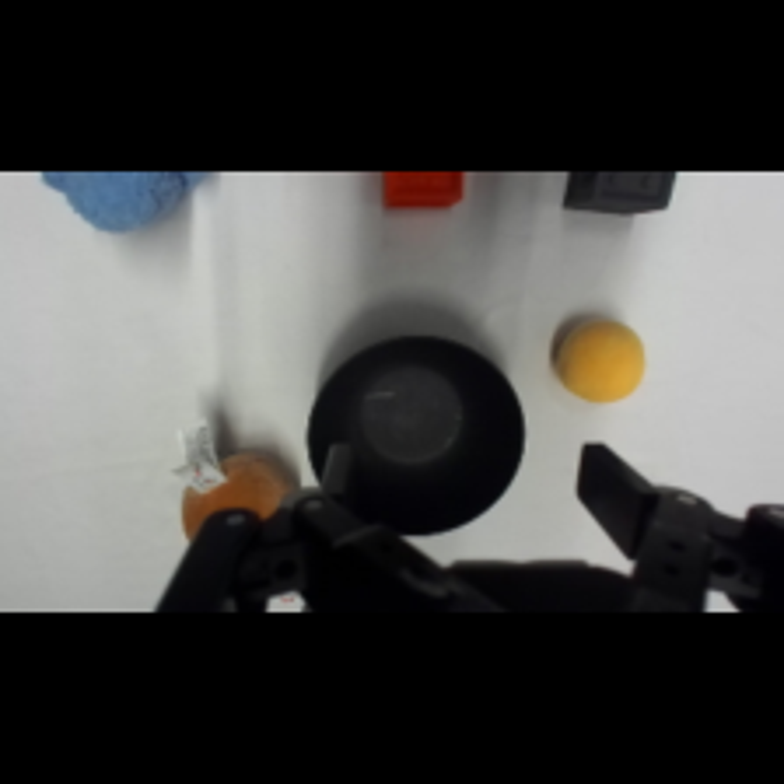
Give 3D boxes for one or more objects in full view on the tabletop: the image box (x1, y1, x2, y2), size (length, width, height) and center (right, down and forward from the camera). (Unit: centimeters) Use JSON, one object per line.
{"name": "yellow ball", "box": [556, 322, 648, 402], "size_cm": [5.9, 5.9, 5.2], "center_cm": [16.6, -2.8, 35.3]}

